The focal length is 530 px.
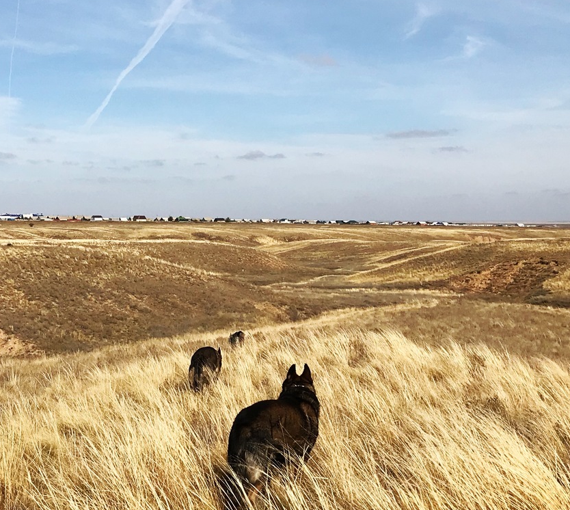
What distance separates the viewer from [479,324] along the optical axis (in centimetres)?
2022

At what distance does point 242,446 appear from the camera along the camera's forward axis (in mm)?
4083

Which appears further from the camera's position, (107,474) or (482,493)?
(107,474)

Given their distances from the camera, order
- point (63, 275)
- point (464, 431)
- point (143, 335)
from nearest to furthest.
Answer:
point (464, 431), point (143, 335), point (63, 275)

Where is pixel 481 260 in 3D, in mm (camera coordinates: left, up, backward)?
(-20323, -512, -57905)

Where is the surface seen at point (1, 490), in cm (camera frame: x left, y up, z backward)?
(233, -192, -429)

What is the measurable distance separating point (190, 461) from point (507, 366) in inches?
264

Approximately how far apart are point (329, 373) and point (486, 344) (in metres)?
7.89

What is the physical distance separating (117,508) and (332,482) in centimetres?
150

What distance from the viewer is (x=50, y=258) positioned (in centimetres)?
4247

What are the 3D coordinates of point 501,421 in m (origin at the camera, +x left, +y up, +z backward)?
(-2.15, -1.66, -5.67)

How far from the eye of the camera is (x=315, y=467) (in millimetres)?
4596

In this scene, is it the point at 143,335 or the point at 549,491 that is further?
the point at 143,335

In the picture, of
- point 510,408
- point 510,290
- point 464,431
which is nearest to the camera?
point 464,431

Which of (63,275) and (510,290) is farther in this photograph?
(510,290)

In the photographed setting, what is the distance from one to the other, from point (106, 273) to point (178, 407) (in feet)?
122

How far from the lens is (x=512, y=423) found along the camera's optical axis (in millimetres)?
5713

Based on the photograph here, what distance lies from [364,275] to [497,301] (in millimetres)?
28644

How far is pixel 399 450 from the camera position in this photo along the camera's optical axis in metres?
4.99

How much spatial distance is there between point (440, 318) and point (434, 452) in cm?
1887

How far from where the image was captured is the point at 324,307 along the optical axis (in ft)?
131

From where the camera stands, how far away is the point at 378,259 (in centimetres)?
7809

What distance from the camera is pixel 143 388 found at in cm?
869
